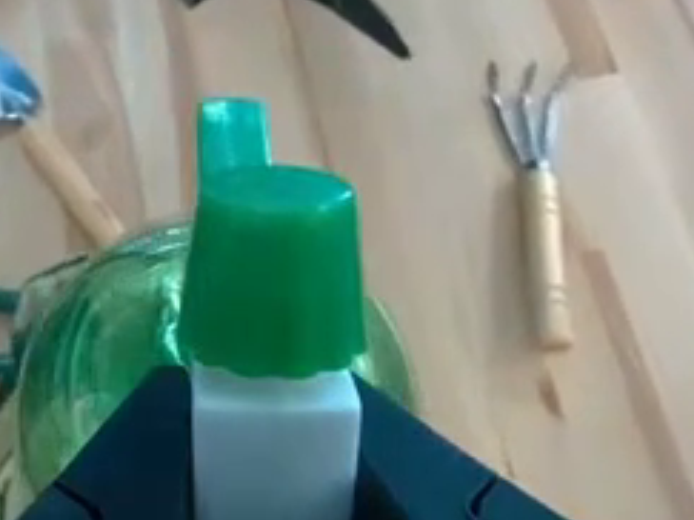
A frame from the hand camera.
The surface at (x=267, y=47) vs the surface at (x=187, y=410): how much deeper into the scene is the first, in m? Answer in a sentence.
My estimate is 0.432 m.
Distance of the surface at (x=664, y=84) from the lens, in m? Answer in a sentence.
The depth is 0.528 m.
In this picture, how far from the camera is the surface at (x=575, y=107), in m? Answer in a sentence.
The camera is 0.519 m from the surface at (x=575, y=107).
